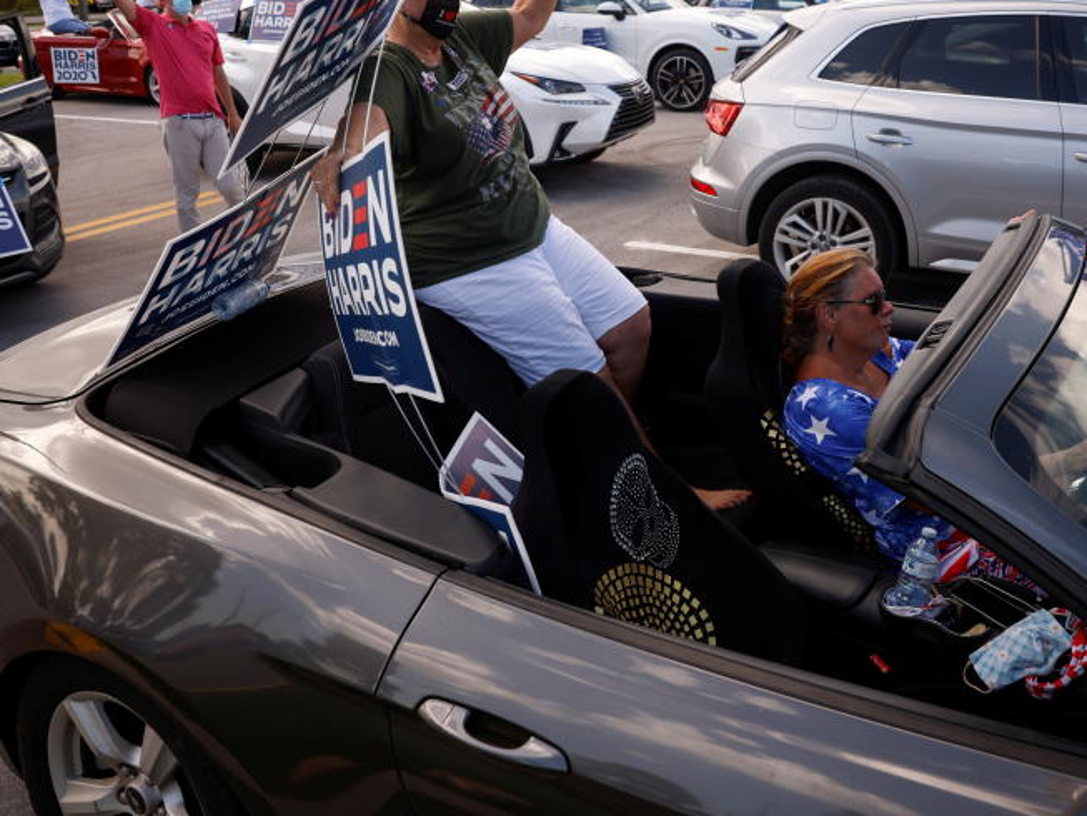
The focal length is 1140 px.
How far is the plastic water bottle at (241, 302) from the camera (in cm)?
264.3
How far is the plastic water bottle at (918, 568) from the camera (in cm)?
207.8
